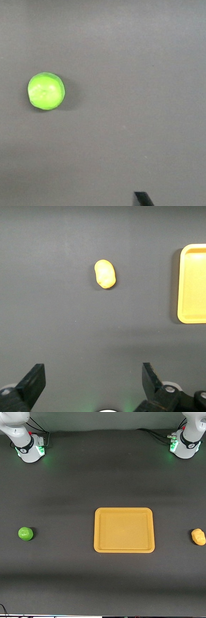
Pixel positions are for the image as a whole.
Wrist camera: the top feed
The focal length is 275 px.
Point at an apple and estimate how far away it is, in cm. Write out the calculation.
Location: (46, 90)
Edge pixels: (28, 91), (65, 91)
Size in the image = 65 - 28 = 37 px
Real size ≈ 7.5 cm
Depth = focal length * real size / size in the image = 275 * 7.5 / 37 = 55.7 cm
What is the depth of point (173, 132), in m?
0.60
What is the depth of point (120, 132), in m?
0.61
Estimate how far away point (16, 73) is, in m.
0.59
